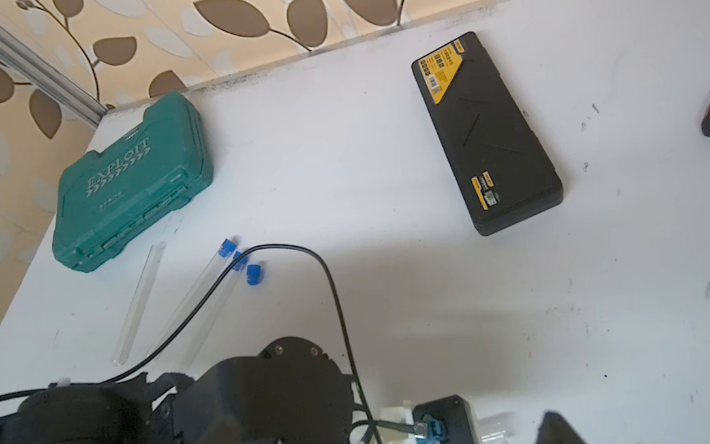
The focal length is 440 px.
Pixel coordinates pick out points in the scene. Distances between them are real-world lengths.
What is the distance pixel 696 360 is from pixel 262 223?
0.467m

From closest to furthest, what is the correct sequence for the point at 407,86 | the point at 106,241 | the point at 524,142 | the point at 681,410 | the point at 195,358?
the point at 681,410 → the point at 524,142 → the point at 195,358 → the point at 407,86 → the point at 106,241

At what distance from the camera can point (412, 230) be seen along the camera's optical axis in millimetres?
479

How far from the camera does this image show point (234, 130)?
2.304 feet

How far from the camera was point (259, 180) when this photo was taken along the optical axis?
626mm

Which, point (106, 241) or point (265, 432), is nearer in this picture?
point (265, 432)

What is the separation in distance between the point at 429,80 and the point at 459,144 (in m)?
0.106

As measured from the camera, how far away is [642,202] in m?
0.385

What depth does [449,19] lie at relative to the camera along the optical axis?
24.08 inches

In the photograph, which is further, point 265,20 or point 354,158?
point 265,20

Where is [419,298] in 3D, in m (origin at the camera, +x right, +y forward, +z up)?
(0.067, 0.441, -0.070)

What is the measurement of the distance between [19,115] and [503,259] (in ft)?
2.875

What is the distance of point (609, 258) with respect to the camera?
37.8 centimetres

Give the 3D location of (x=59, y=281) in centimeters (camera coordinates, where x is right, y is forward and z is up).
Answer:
(-45.7, 71.5, -8.3)

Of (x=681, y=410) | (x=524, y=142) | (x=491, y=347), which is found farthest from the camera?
(x=524, y=142)

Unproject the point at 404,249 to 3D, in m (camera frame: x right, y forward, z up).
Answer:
(0.055, 0.474, -0.026)

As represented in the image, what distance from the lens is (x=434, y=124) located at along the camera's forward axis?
0.500 metres

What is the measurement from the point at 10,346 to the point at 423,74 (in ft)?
2.331

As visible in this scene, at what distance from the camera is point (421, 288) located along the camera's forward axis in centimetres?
44.5

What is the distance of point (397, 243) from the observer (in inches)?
18.89

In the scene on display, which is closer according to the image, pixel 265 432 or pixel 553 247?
pixel 265 432

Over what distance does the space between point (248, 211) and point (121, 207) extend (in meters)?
0.193

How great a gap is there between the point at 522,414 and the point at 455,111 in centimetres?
29.7
